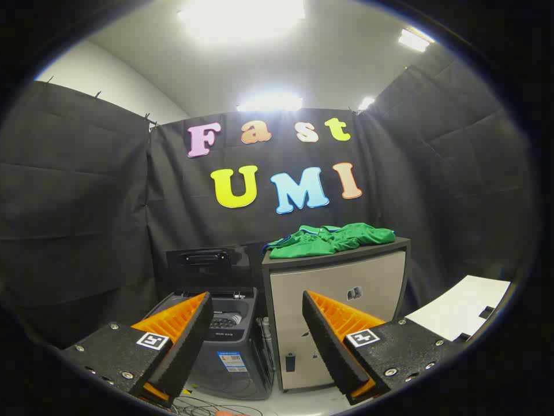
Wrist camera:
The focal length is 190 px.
Okay, the spot at pixel (x=202, y=197) versus the cabinet seen at (x=341, y=289): which one's closer to the camera?
Answer:
the cabinet seen at (x=341, y=289)
Okay, the spot at pixel (x=420, y=218) versus the washer seen at (x=226, y=341): which one's closer to the camera?
Answer:
the washer seen at (x=226, y=341)
Okay, the spot at pixel (x=367, y=234) versus the spot at pixel (x=135, y=172): which one's closer to the camera?
Answer:
the spot at pixel (x=367, y=234)
